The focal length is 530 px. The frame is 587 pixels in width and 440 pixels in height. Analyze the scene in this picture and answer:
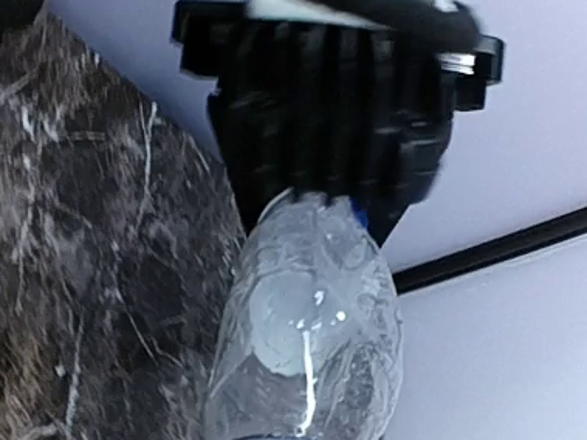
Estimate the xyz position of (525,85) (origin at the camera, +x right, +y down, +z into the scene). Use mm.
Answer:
(273, -158, 571)

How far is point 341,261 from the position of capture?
12.6 centimetres

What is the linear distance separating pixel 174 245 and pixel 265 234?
38.6cm

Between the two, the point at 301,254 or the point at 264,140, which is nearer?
the point at 301,254

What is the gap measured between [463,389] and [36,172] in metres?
0.646

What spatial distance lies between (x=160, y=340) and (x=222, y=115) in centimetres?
33.5

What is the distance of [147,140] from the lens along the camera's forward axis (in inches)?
20.41

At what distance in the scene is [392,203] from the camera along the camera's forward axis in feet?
0.503

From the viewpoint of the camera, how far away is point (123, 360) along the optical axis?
39.9 centimetres

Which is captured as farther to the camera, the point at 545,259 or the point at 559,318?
the point at 545,259

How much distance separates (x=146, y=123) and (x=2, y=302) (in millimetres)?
258

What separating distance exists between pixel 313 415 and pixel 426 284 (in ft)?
2.659

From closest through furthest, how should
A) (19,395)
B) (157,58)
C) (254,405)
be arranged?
(254,405) → (19,395) → (157,58)

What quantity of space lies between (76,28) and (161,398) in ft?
1.292

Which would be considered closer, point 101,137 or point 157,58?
point 101,137

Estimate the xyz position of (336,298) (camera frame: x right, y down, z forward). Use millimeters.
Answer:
(9, 17, 114)

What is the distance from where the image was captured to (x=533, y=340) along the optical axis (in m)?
0.714

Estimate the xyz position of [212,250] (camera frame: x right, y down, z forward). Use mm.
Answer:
(-84, 31, 548)

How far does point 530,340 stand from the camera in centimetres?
71.5

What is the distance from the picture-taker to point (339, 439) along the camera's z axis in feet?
0.308

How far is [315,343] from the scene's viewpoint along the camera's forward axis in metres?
0.104

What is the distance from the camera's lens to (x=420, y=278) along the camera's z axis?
86.9 centimetres

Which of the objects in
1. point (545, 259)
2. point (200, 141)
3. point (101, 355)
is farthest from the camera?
point (545, 259)
